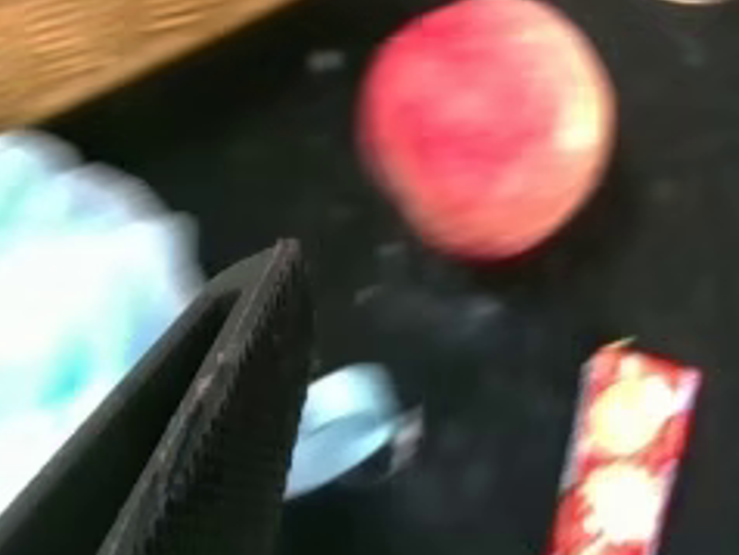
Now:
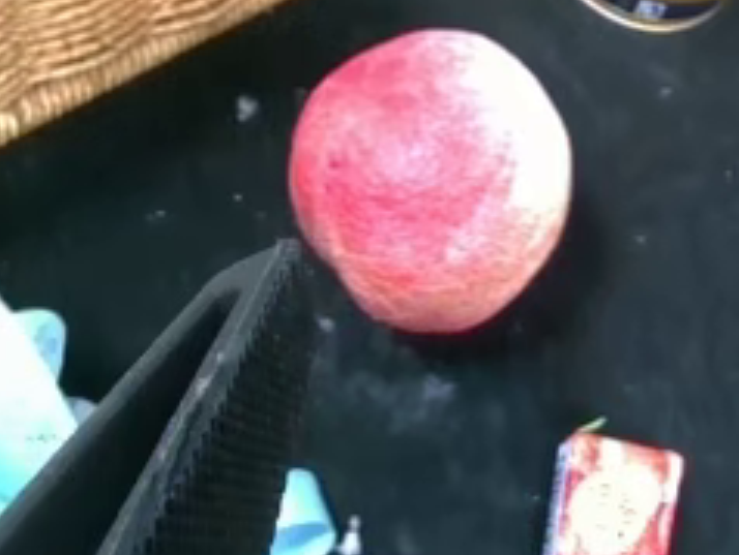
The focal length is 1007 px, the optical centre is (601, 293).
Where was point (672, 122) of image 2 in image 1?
[697, 86]
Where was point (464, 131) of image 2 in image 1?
[514, 84]
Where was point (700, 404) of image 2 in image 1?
[714, 332]
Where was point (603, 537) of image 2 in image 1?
[623, 438]
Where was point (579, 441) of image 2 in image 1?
[604, 357]
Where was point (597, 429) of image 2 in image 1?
[624, 346]
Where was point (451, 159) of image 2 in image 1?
[503, 108]
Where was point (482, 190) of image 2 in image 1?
[528, 135]
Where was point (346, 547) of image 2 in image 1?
[405, 435]
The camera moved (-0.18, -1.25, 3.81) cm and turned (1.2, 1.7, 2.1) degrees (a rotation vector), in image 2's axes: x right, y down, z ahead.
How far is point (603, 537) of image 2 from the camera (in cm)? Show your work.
Match in image 1: (623, 438)
Lens distortion: small
Without the rotation = (623, 438) rotated by (-1.2, -1.7, -2.1) degrees = (599, 459)
Parallax in y = 459 − 537 = -78 px
Pixels from centre = 459 − 293 = 166 px
Depth = (focal length × move down − pixels from centre × move ahead) ÷ parallax = (1007 × (-1.25) − 166 × 3.81) ÷ (-78) = (-1258.75 − 632.46) ÷ (-78) = -1891.21 ÷ (-78) = 24.2 cm
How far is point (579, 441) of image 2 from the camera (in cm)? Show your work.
Match in image 1: (604, 357)
Lens distortion: small
Without the rotation = (604, 357) rotated by (-1.2, -1.7, -2.1) degrees = (577, 379)
Parallax in y = 379 − 441 = -62 px
Pixels from centre = 379 − 293 = 86 px
Depth = (focal length × move down − pixels from centre × move ahead) ÷ parallax = (1007 × (-1.25) − 86 × 3.81) ÷ (-62) = (-1258.75 − 327.66) ÷ (-62) = -1586.41 ÷ (-62) = 25.6 cm
